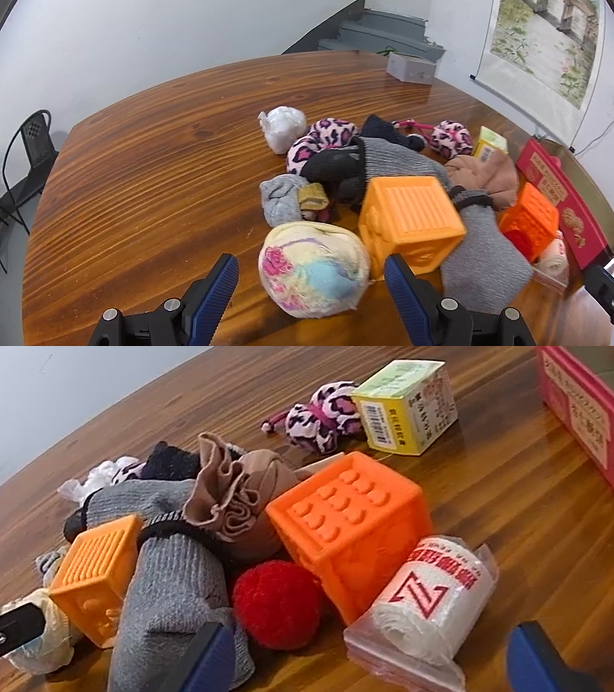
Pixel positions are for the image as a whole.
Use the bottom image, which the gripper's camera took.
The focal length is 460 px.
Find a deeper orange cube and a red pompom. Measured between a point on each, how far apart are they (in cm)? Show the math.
Deeper orange cube: at (351, 521), depth ≈ 18.1 cm
Red pompom: at (277, 604), depth ≈ 18.6 cm
Gap across the image ≈ 4.7 cm
Depth gap = 18.6 - 18.1 = 0.5 cm
Total distance = √(gap across the image² + depth gap²) = √(4.7² + 0.5²) = 4.7 cm
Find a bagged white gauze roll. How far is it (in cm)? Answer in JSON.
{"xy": [431, 604], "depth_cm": 16.0}
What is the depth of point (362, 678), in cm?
18.2
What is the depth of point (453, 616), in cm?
16.0
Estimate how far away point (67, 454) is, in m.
0.593
